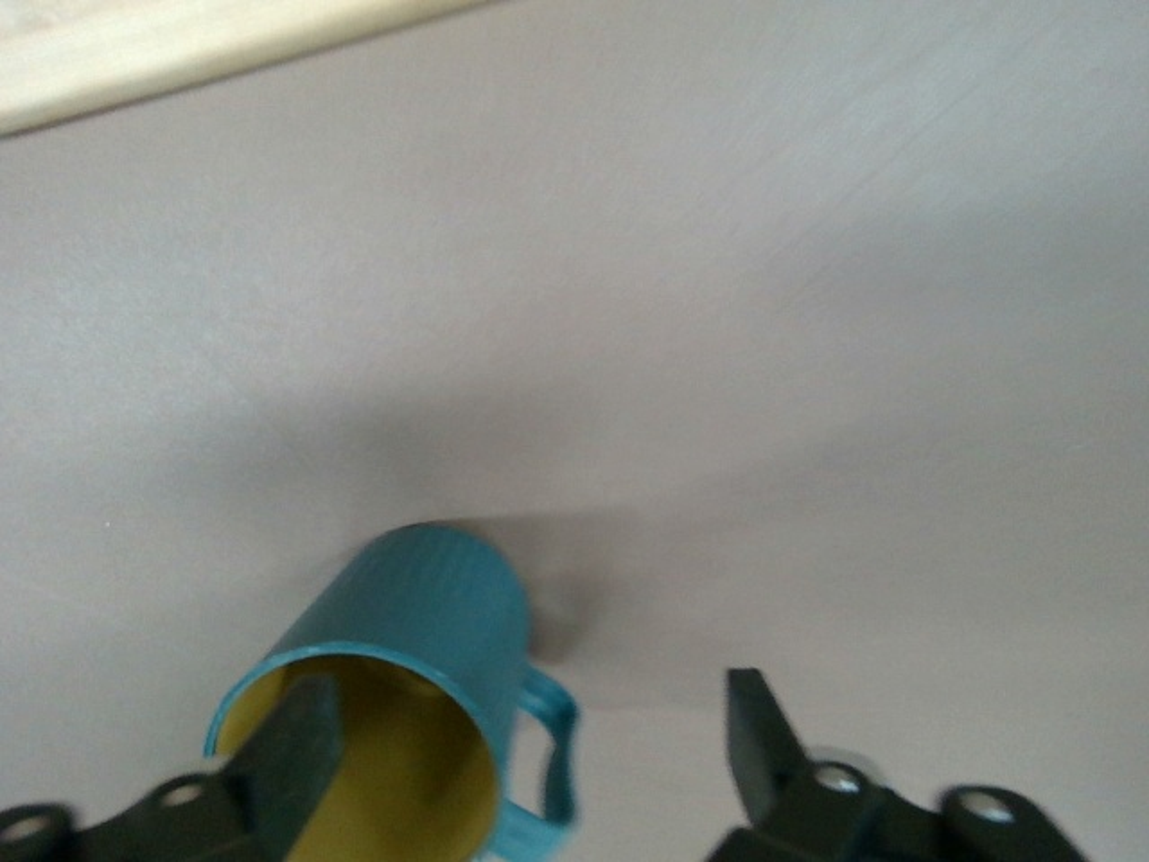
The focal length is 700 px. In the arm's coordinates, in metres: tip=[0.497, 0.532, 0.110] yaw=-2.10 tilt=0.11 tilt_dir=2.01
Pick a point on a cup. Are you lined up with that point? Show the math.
Cup: at (421, 627)
Spot straight below the gripper: (564, 537)
Offset right in the image ≈ -0.036 m
Offset up in the image ≈ -0.002 m
Image right, in the arm's axes = (cos(yaw), sin(yaw)) = (cos(-2.10), sin(-2.10)) = (-0.505, -0.863)
Image up, in the arm's axes = (-sin(yaw), cos(yaw)) = (0.863, -0.505)
Move = offset right × image right + offset up × image up = -0.036 × (-0.505, -0.863) + (-0.002) × (0.863, -0.505) = (0.016, 0.032) m
Goal = tip + move = (0.497, 0.532) + (0.016, 0.032) = (0.513, 0.564) m
Length of the move = √(0.016² + 0.032²) = 0.036 m
Lined up (within 0.02 m)? 0.036 ≥ 0.02, so no
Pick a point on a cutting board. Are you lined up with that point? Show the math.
Cutting board: at (74, 54)
Spot straight below the gripper: (564, 537)
Offset right in the image ≈ -0.160 m
Offset up in the image ≈ 0.171 m
Image right, in the arm's axes = (cos(yaw), sin(yaw)) = (cos(-2.10), sin(-2.10)) = (-0.505, -0.863)
Image up, in the arm's axes = (-sin(yaw), cos(yaw)) = (0.863, -0.505)
Move = offset right × image right + offset up × image up = -0.160 × (-0.505, -0.863) + 0.171 × (0.863, -0.505) = (0.228, 0.052) m
Goal = tip + move = (0.497, 0.532) + (0.228, 0.052) = (0.725, 0.584) m
Length of the move = √(0.228² + 0.052²) = 0.234 m
Lined up (within 0.02 m)? 0.234 ≥ 0.02, so no
